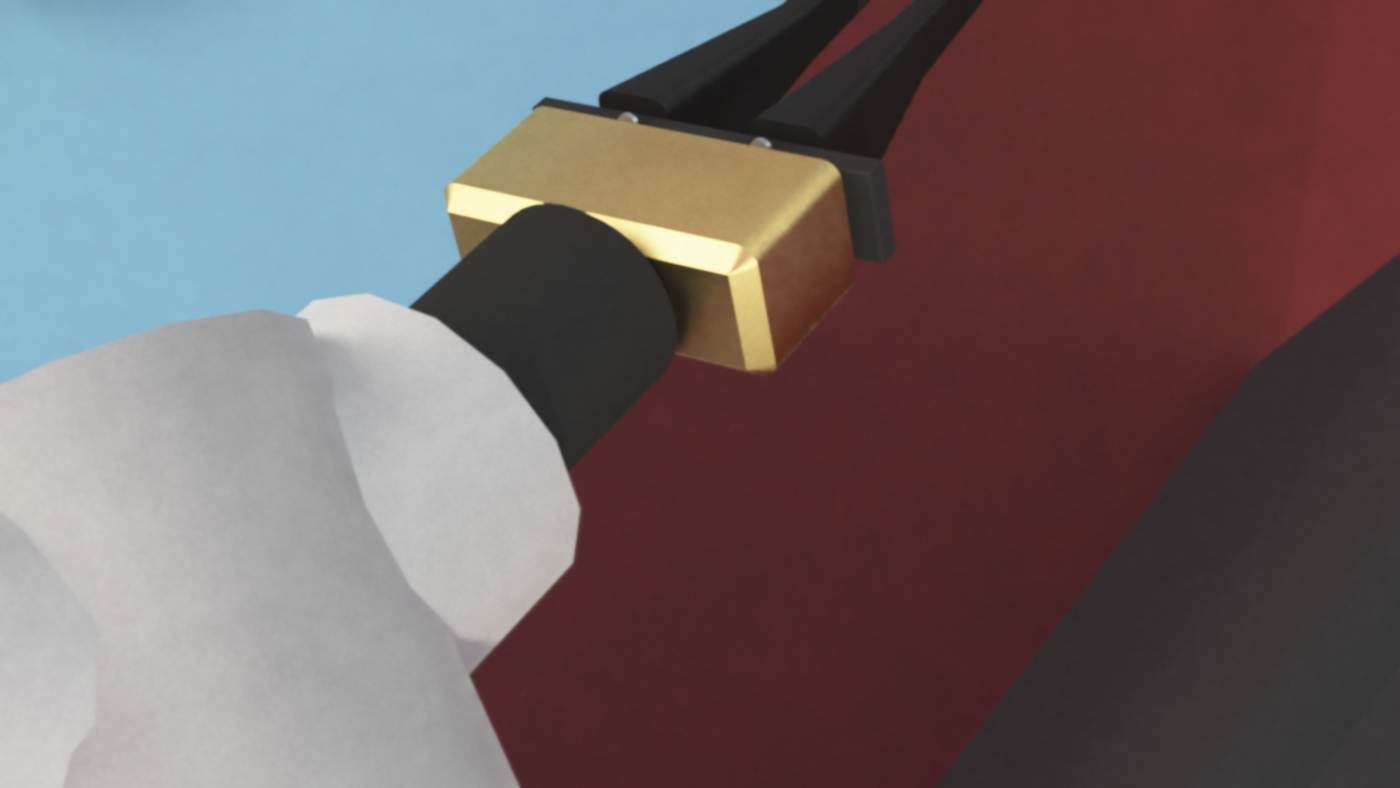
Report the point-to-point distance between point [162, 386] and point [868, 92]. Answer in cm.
approximately 19.3 centimetres

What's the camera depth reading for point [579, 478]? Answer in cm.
approximately 177.0 centimetres

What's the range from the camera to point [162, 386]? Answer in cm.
approximately 38.4 centimetres

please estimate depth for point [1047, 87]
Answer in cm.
approximately 181.4 centimetres

